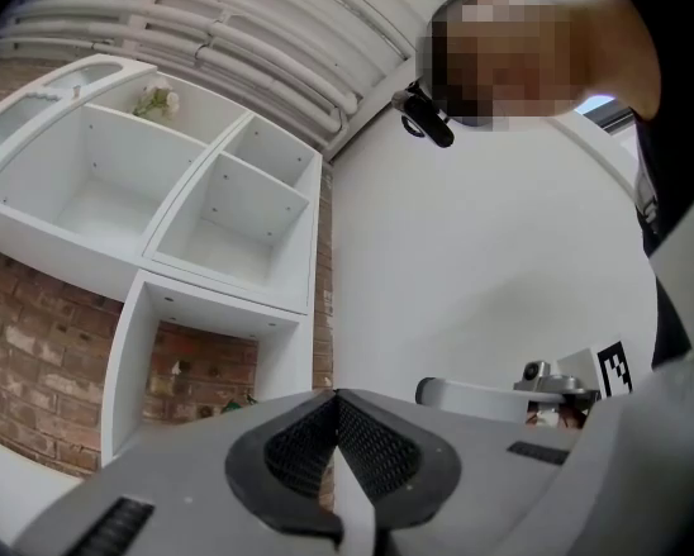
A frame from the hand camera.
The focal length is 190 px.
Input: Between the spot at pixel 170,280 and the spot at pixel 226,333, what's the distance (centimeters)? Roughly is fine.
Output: 25 cm
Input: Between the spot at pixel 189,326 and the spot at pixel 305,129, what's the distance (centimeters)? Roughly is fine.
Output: 132 cm
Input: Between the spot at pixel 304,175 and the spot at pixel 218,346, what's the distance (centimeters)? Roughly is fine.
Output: 66 cm
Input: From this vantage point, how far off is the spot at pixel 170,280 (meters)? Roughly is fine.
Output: 0.21 m
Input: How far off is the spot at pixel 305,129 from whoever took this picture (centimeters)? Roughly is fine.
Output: 108 cm
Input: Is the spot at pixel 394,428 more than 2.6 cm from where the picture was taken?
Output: yes
